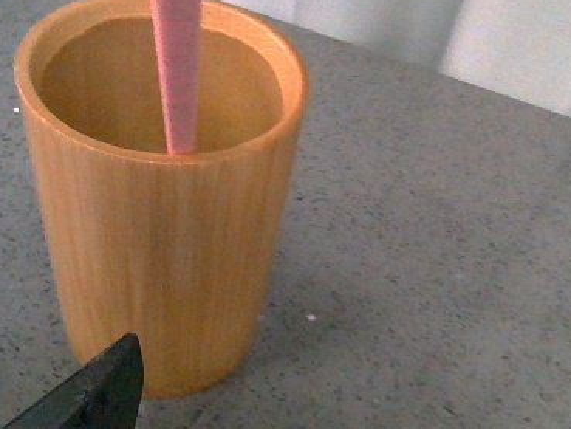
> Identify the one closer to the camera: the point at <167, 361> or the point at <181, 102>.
the point at <181, 102>
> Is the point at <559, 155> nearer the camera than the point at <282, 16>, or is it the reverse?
the point at <559, 155>
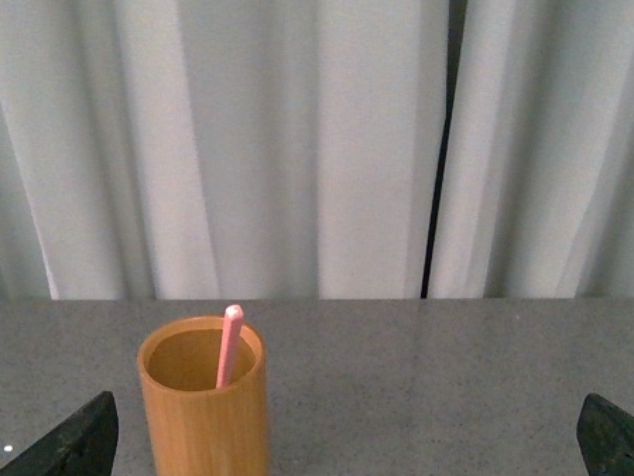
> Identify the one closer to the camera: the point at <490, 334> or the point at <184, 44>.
the point at <184, 44>
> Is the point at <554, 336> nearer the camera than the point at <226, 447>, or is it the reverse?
the point at <226, 447>
